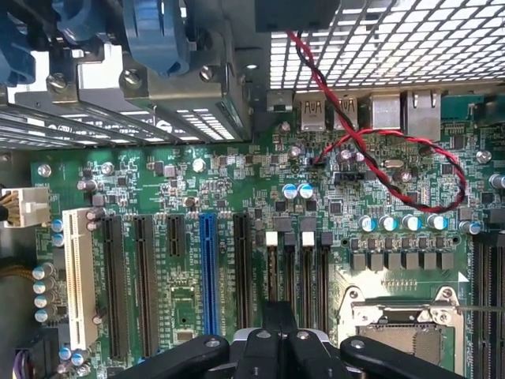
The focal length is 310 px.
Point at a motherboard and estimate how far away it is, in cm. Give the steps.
Location: (169, 242)
Edges: (36, 237), (475, 236)
Size in the image = sqrt((475 - 36)**2 + (237 - 236)**2) = 439 px
Real size ~ 27.7 cm
Distance = focal length * real size / size in the image = 310 * 27.7 / 439 = 19.6 cm
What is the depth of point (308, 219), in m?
0.187
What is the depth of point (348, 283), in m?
0.193
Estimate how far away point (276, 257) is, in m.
0.192
